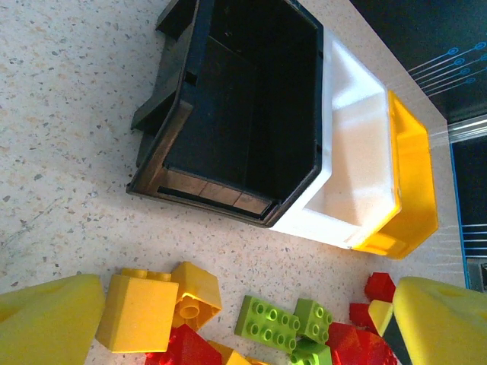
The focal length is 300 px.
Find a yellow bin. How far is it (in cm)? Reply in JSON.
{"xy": [415, 223], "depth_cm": 37.9}
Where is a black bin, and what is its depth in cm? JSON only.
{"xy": [229, 121], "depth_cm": 27.1}
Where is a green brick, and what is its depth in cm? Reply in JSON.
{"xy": [262, 323], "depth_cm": 24.6}
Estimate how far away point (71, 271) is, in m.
0.173
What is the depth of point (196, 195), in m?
0.199
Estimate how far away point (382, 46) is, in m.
0.573
